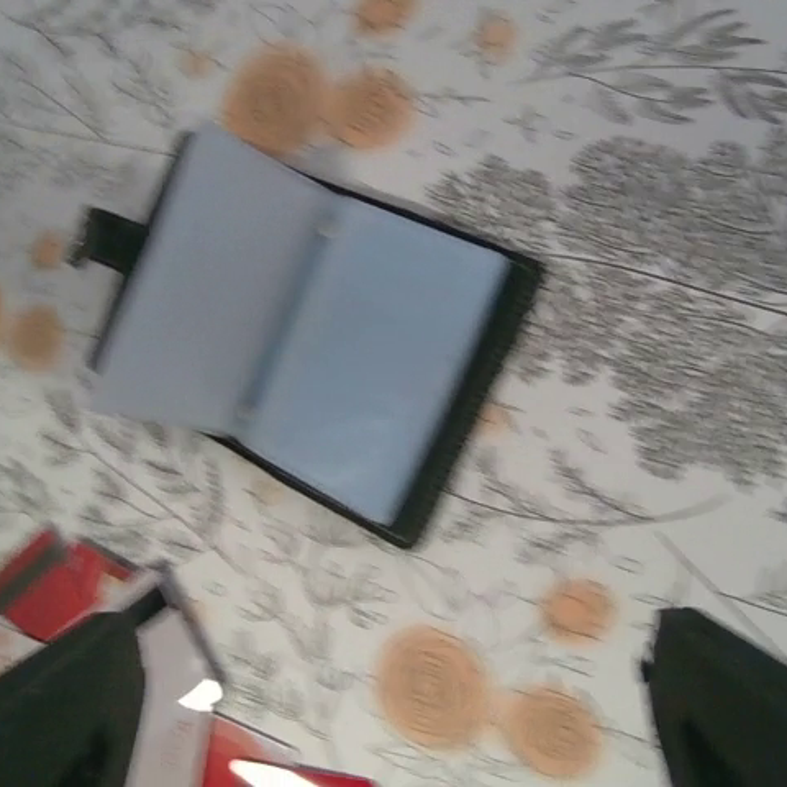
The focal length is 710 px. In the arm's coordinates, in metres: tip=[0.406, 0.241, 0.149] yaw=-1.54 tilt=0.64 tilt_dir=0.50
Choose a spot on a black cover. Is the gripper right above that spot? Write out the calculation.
Black cover: pixel (112, 241)
Going straight down, the gripper lands at: (547, 555)
Offset right in the picture ≈ -0.159 m
Offset up in the picture ≈ 0.116 m
Picture right, in the arm's axes = (cos(yaw), sin(yaw)) = (cos(-1.54), sin(-1.54)) = (0.031, -1.000)
Picture up, in the arm's axes = (-sin(yaw), cos(yaw)) = (1.000, 0.031)
Move = offset right * picture right + offset up * picture up = -0.159 * (0.031, -1.000) + 0.116 * (1.000, 0.031) = (0.111, 0.163) m
New position = tip + move = (0.406, 0.241) + (0.111, 0.163) = (0.517, 0.404) m
Length of the move = sqrt(0.111^2 + 0.163^2) = 0.197 m
Lined up (within 0.02 m)? 0.197 >= 0.02, so no
